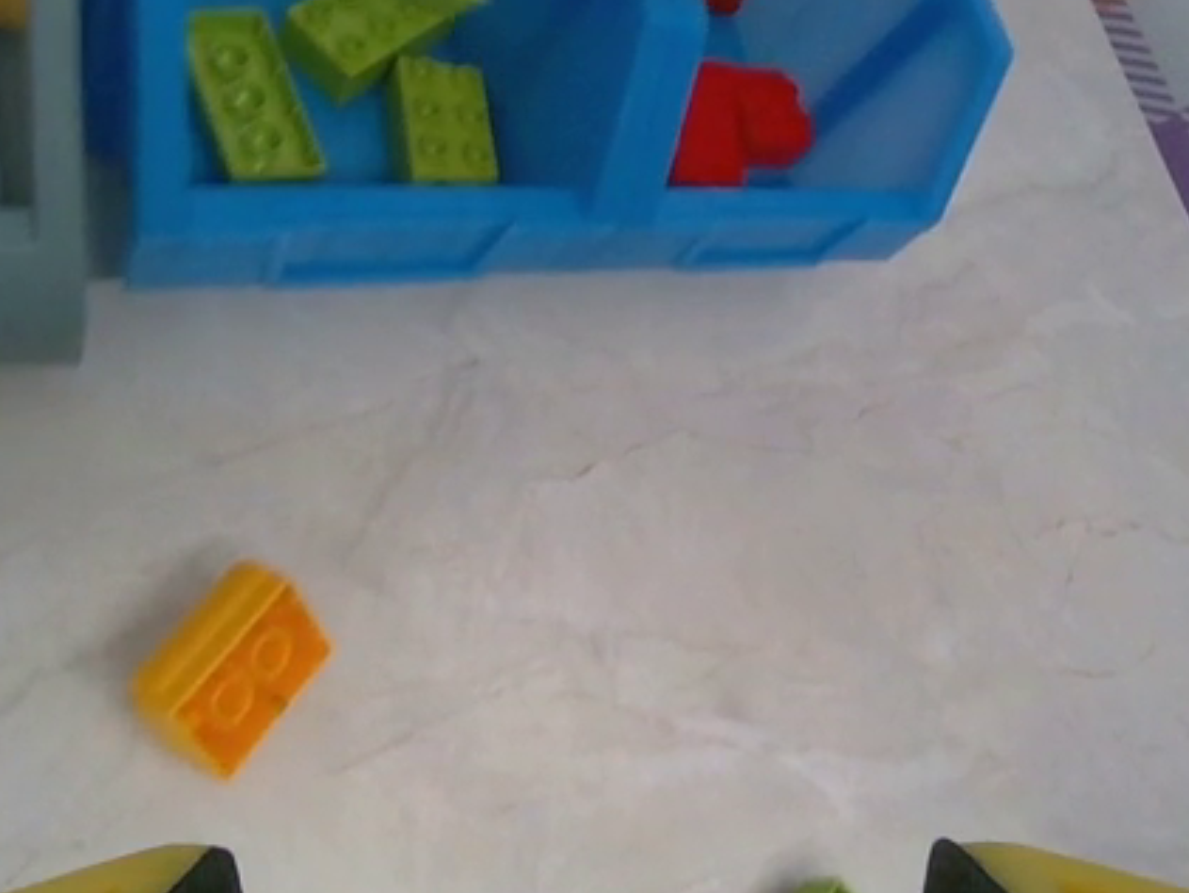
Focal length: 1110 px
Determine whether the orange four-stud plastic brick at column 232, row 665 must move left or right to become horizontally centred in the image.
right
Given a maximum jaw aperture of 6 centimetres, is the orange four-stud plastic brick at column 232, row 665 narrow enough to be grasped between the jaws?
yes
